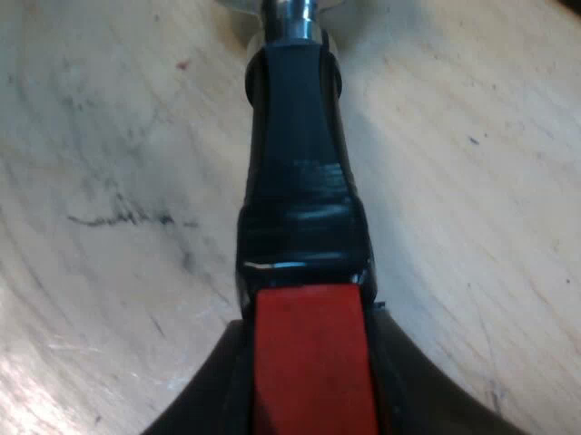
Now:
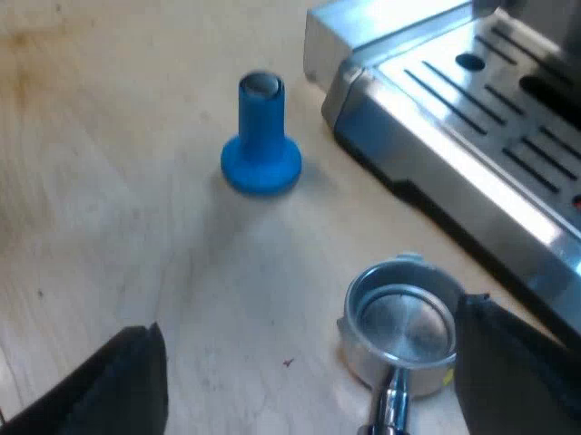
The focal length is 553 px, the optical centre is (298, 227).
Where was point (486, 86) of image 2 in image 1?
out of view
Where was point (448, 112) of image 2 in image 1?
out of view
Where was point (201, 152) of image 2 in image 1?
out of view
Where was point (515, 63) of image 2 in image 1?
out of view
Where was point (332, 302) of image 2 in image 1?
out of view
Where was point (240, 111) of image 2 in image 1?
out of view
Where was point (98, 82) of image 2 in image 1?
out of view
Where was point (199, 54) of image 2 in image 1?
out of view
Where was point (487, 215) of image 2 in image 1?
out of view
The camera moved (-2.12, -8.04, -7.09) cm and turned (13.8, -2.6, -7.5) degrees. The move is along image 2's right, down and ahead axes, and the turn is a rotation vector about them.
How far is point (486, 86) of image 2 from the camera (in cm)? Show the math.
Match in image 1: out of view, so can't triangulate
Depth ≈ 32.9 cm
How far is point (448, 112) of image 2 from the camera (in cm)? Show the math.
Match in image 1: out of view, so can't triangulate
Depth ≈ 31.4 cm
